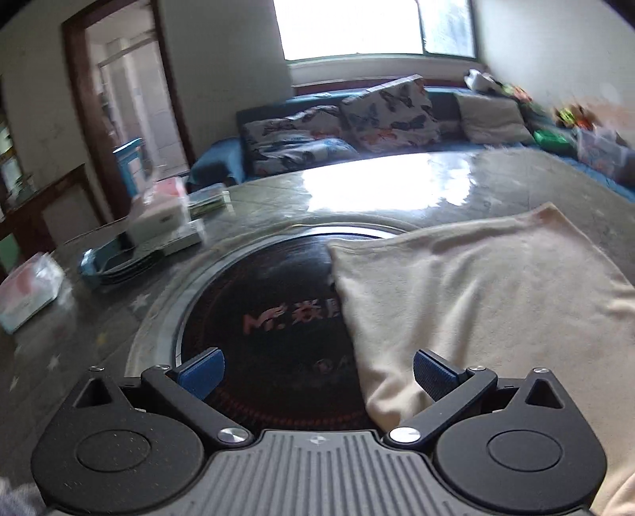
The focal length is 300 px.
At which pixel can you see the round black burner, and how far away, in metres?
(258, 318), 0.231 metres

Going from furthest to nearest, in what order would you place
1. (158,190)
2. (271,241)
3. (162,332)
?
(158,190) → (271,241) → (162,332)

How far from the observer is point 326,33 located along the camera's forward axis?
195.8 centimetres

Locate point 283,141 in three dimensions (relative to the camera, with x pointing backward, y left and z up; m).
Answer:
(-1.574, 0.214, 0.797)

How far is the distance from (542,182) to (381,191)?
0.285 meters

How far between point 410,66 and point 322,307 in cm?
285.0

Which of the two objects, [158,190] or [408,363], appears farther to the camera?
[158,190]

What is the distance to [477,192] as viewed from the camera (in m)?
0.349

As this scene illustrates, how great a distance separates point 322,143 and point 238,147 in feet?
1.588

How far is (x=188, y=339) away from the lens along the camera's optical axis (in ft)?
0.722

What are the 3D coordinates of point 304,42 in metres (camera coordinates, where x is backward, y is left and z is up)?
(-1.998, 0.149, 2.107)

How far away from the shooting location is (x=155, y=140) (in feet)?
11.605

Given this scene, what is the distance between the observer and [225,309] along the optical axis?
24.3 cm

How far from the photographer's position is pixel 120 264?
30.4 centimetres

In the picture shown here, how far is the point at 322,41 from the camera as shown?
79.00 inches

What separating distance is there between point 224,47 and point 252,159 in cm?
87.3

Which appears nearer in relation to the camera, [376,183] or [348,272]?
[348,272]

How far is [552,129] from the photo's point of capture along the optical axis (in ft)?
4.797
